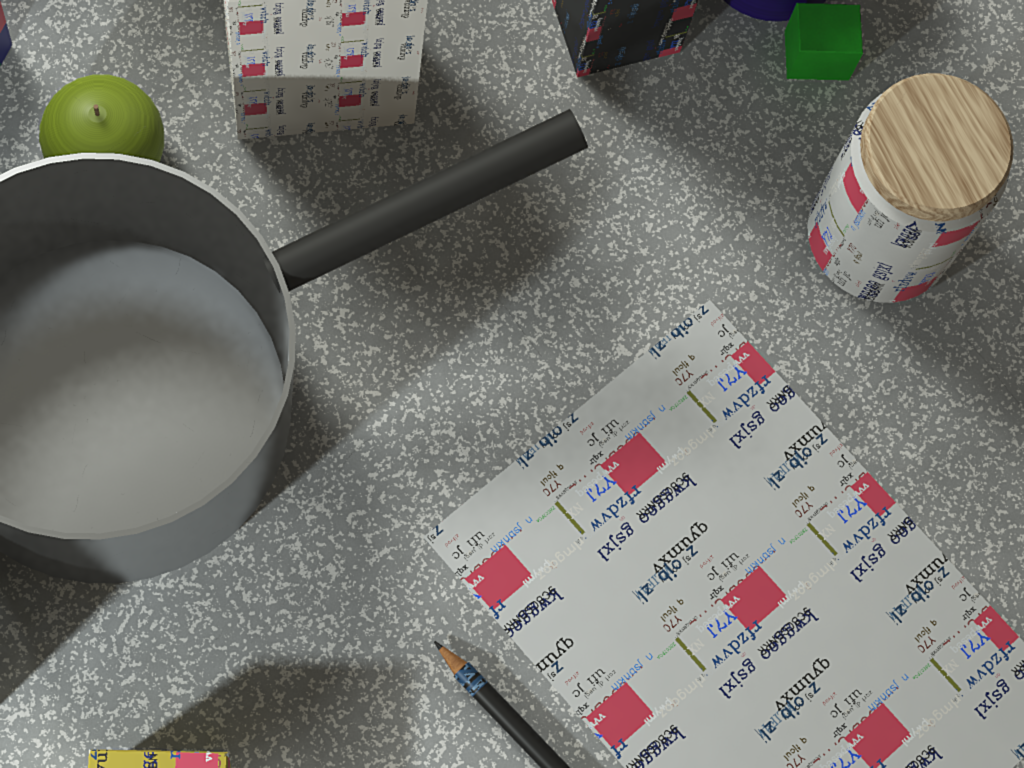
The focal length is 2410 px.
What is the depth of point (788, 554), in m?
1.301
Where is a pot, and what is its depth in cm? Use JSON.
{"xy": [168, 348], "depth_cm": 130.2}
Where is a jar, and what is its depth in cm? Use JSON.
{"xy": [910, 187], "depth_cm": 121.8}
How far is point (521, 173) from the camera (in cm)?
120.9
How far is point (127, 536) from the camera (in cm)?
116.0
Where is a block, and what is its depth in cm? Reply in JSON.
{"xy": [823, 41], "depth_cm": 134.9}
